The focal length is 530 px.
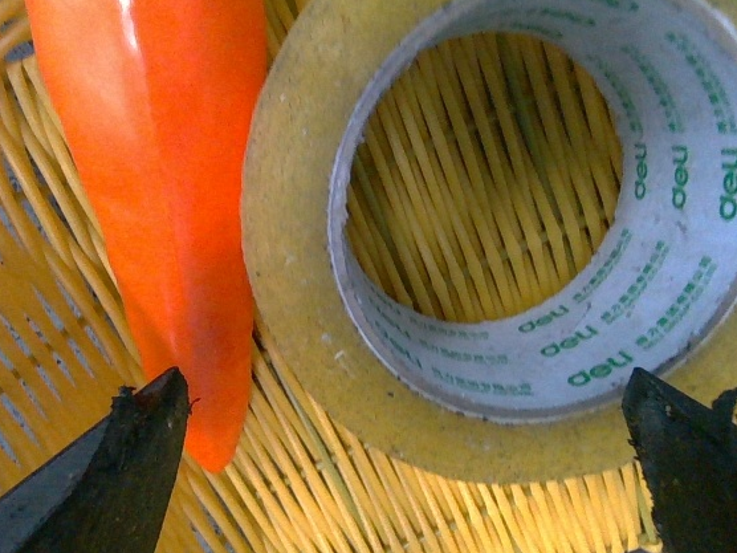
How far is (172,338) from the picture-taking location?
0.114 meters

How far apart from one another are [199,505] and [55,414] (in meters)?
0.054

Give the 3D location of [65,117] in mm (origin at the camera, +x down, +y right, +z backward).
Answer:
(-29, -54, -93)

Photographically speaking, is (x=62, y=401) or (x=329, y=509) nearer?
(x=62, y=401)

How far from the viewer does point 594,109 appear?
0.451 feet

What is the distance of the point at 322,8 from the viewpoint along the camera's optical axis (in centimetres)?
8.2

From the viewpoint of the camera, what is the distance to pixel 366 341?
98 millimetres

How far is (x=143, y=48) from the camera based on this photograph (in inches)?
3.32

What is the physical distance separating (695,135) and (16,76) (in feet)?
0.505

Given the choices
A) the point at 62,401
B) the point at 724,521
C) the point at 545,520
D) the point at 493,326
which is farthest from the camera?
the point at 545,520

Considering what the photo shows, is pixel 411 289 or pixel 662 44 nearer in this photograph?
pixel 662 44

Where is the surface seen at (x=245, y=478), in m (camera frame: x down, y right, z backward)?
(0.064, -0.039, -0.164)

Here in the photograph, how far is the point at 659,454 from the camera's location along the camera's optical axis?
3.61 inches

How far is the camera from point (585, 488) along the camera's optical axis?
168 mm

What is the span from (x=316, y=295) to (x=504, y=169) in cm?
7.4

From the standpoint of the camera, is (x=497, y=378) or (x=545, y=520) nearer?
(x=497, y=378)

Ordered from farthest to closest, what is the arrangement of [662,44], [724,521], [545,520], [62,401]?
[545,520] > [62,401] > [662,44] > [724,521]

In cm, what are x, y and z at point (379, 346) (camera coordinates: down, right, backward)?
(1.3, 0.2, -9.9)

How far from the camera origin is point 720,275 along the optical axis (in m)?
0.106

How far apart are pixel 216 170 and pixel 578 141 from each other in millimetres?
94

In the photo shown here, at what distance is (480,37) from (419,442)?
9.8 centimetres

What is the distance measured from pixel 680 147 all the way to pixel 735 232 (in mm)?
22

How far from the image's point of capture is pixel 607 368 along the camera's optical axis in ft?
0.369
